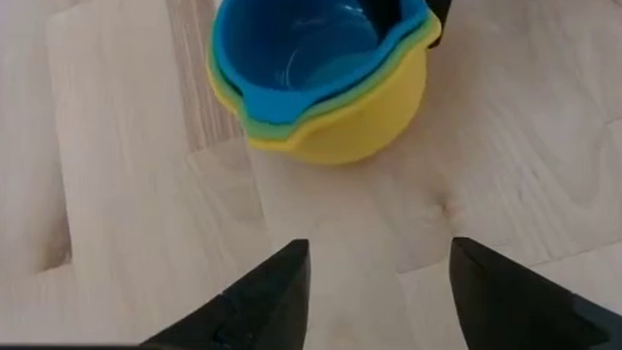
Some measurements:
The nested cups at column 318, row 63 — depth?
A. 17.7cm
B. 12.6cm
A.

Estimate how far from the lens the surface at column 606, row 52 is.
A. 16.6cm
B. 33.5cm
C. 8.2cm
A.

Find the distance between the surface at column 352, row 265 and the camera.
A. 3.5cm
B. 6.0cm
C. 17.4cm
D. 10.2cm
C.

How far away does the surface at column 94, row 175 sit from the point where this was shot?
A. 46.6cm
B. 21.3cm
B.

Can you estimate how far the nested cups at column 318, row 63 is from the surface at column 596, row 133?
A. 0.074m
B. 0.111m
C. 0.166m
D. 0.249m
B.

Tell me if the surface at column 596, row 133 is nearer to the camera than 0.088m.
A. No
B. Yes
A.

